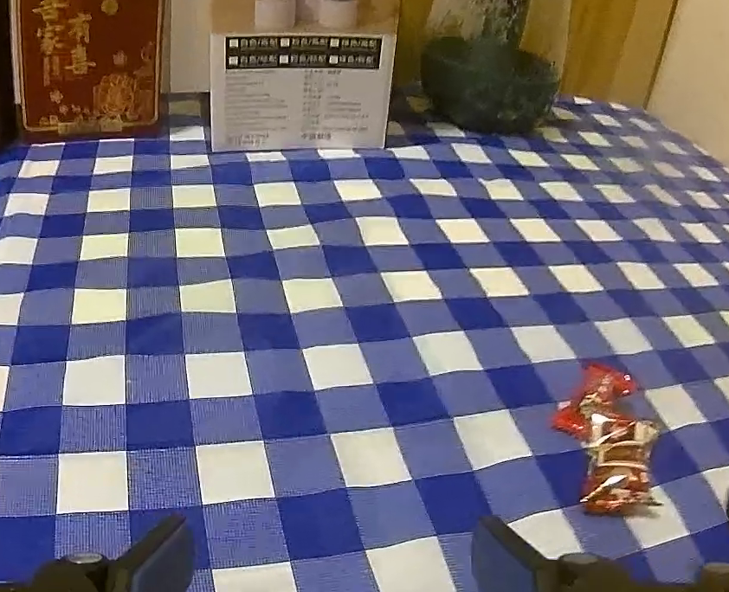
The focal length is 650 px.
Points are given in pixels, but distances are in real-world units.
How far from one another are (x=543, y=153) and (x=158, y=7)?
1.118 feet

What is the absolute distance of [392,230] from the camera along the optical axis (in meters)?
0.404

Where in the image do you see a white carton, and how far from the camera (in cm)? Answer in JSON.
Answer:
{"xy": [306, 22], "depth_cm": 42.9}

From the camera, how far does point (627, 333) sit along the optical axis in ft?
1.153

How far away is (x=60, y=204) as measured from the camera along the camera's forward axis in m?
0.383

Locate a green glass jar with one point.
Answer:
(495, 48)

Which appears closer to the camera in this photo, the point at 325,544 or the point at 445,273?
the point at 325,544

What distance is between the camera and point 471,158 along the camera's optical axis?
0.511 meters

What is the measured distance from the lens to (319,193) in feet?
1.415

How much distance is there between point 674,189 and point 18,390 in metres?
0.545

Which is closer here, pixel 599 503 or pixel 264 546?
pixel 264 546

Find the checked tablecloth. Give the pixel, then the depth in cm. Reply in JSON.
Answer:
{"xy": [266, 274], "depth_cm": 35.1}

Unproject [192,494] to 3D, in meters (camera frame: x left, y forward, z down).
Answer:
(0.064, 0.228, 0.074)

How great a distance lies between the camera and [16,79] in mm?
429

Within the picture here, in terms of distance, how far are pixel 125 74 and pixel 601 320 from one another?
1.220 feet

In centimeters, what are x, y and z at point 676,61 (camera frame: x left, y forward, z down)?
(-37.9, 69.0, -29.4)

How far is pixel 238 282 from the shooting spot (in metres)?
0.341

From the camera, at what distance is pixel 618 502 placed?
0.244 m

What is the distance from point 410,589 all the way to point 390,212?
264mm

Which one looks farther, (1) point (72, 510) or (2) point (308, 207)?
(2) point (308, 207)
